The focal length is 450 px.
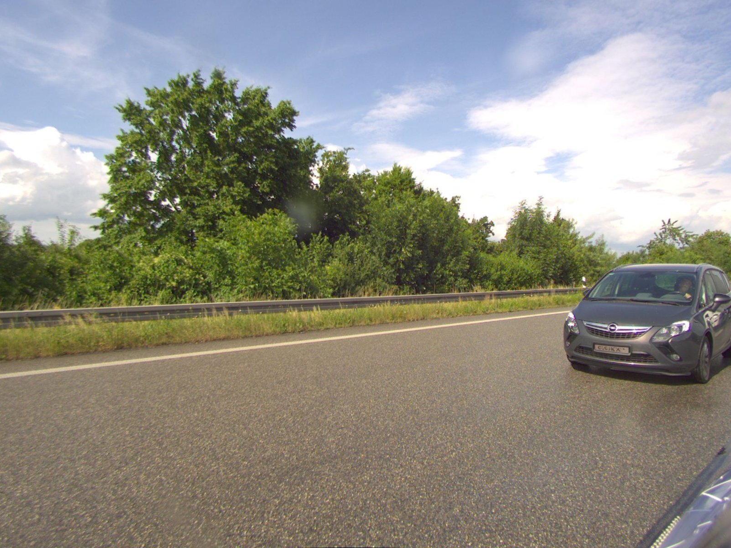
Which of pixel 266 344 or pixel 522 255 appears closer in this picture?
pixel 266 344

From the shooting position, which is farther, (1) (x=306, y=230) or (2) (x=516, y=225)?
(2) (x=516, y=225)

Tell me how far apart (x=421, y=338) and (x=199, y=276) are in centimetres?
744

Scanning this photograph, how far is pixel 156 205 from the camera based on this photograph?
21.2 metres

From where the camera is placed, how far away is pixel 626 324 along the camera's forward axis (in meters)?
6.42

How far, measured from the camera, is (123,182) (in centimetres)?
1823

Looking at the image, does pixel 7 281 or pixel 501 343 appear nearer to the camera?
pixel 501 343

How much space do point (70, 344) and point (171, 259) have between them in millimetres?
5701

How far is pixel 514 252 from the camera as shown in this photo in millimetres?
25007

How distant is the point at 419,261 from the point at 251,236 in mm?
8724

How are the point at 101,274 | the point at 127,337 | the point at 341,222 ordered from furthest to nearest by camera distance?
the point at 341,222, the point at 101,274, the point at 127,337

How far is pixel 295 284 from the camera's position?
14096 mm

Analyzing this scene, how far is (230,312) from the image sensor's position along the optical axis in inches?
425

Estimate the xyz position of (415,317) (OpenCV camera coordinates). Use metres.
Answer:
(1.55, 1.32, 14.26)

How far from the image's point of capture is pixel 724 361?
7.65m

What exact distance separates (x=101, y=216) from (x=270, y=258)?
1079 cm

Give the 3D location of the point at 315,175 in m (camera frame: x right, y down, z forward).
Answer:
(-2.78, -5.31, 25.16)

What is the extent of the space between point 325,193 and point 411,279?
273 inches

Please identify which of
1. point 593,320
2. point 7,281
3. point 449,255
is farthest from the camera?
point 449,255

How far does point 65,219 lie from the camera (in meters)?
14.2

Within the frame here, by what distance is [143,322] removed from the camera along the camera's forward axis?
976cm

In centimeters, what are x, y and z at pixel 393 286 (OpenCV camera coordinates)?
(115, 50, 1904)

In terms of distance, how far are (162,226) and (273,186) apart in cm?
664
